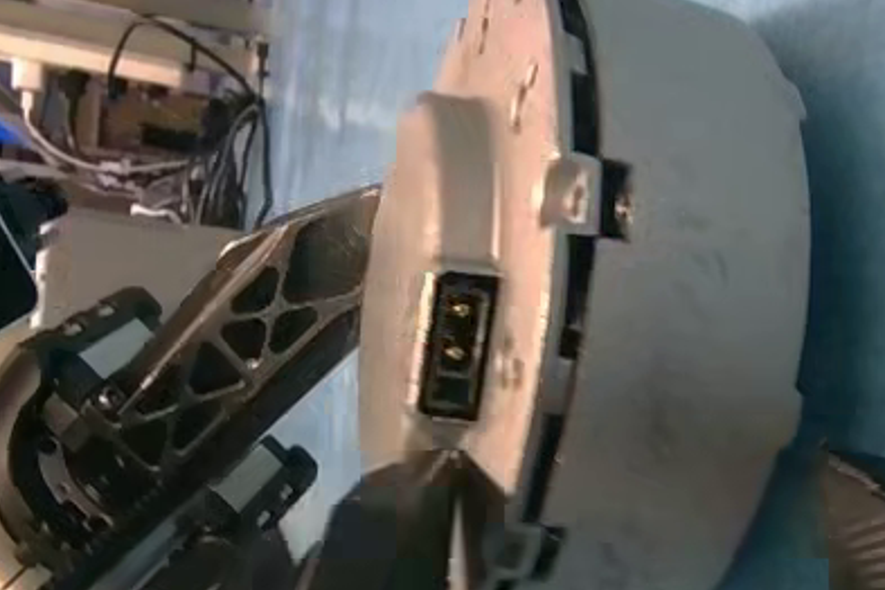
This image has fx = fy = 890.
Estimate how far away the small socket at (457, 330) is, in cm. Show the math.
Physical span ~ 1.7 cm
Edges: (444, 418), (467, 273)
Apparent span = sqrt((467 - 444)**2 + (418 - 273)**2) = 147 px
Distance = focal length * physical span / apparent span = 890 * 1.7 / 147 = 10.3 cm
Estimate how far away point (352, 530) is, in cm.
7.9
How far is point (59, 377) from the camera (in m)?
0.158
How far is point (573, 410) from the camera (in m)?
0.089
